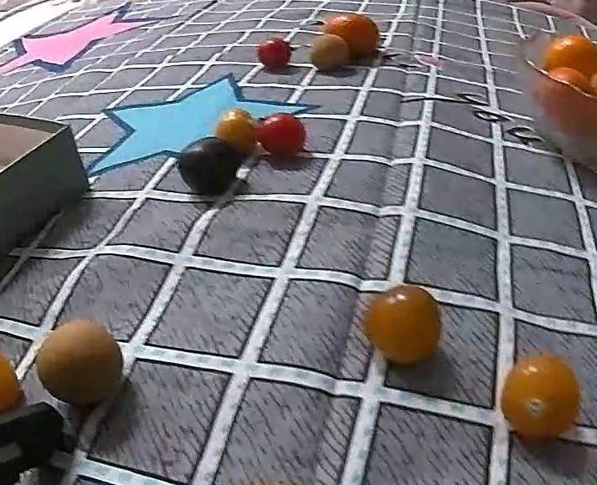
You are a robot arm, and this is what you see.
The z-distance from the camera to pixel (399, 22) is 44 centimetres.
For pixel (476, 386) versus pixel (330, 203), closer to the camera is pixel (476, 386).
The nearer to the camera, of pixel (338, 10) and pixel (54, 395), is pixel (54, 395).
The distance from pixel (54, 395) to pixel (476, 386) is 13 centimetres.
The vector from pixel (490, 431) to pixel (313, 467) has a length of 5 centimetres.
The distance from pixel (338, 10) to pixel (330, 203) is 35 centimetres.
